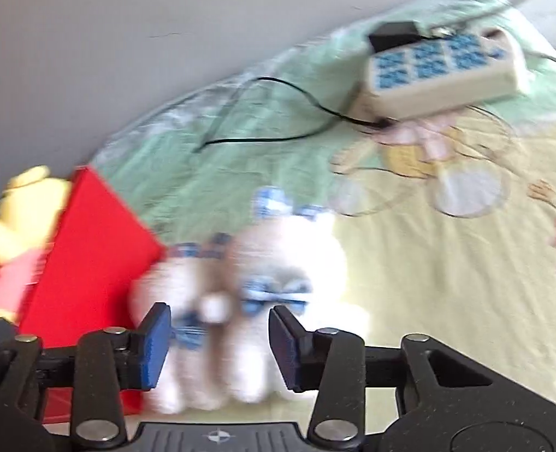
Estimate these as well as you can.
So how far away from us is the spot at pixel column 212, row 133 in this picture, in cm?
about 56.0cm
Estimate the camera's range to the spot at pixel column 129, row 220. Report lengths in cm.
about 38.8cm
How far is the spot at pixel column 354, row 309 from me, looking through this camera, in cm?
about 26.3cm
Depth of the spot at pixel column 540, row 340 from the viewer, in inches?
about 7.8in
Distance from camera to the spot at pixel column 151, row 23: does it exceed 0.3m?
yes
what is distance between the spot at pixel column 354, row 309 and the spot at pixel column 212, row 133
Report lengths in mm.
about 377mm
